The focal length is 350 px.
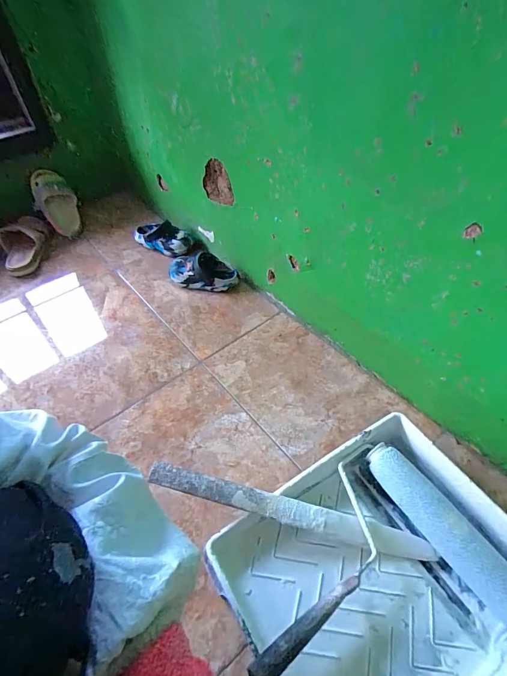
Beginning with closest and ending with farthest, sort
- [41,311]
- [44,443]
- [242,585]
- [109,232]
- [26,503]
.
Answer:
[26,503] < [44,443] < [242,585] < [109,232] < [41,311]

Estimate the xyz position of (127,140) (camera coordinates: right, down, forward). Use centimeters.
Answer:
(-33.7, -53.0, 94.9)

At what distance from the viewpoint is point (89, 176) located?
107.0cm

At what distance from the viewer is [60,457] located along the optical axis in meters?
0.315

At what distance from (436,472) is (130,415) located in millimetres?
512

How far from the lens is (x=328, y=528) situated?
1.542 feet

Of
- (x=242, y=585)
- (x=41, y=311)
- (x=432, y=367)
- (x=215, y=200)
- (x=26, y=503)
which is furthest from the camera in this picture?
(x=41, y=311)

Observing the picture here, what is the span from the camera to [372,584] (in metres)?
0.447

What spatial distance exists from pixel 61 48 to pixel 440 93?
0.859m

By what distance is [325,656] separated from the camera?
1.315ft

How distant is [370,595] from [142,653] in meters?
0.310

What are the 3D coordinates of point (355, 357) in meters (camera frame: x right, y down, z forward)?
(0.206, 0.039, 0.712)

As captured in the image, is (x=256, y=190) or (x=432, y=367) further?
(x=256, y=190)

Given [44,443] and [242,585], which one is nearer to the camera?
[44,443]

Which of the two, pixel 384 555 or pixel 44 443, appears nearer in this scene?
pixel 44 443

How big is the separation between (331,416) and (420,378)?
164mm

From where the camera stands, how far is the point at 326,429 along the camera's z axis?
62.0 cm

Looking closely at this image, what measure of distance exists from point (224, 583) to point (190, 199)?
83.2cm

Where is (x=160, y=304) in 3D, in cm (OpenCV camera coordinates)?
(-22.3, -8.1, 84.7)

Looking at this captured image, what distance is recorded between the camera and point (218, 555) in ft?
1.493

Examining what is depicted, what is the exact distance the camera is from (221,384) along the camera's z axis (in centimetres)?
69.0

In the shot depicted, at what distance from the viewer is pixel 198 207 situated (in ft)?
2.993

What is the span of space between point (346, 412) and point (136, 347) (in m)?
0.445
